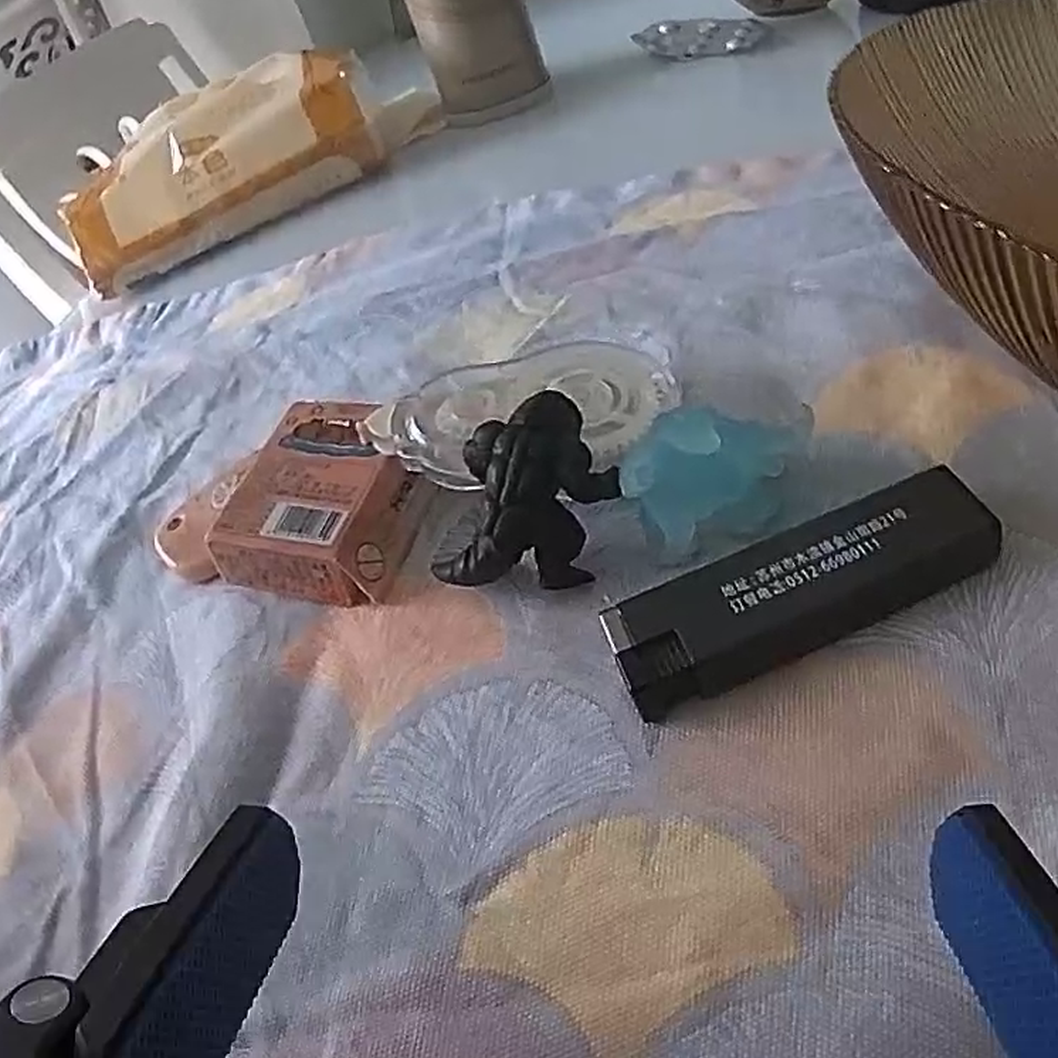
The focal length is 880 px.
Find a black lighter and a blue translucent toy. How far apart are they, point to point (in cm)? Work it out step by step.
Black lighter: pixel (802, 587), depth ~ 16.3 cm
Blue translucent toy: pixel (714, 474), depth ~ 17.2 cm
Gap in the image plane ~ 2.7 cm
Depth gap = 17.2 - 16.3 = 0.9 cm
Straight-line distance = sqrt(gap in the image plane**2 + depth gap**2) = sqrt(2.7**2 + 0.9**2) = 2.8 cm
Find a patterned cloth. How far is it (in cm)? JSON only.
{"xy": [600, 992], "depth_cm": 13.2}
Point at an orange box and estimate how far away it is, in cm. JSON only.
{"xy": [316, 531], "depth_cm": 20.2}
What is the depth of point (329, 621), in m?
0.208
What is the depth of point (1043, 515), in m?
0.172
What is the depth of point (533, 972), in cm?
13.7
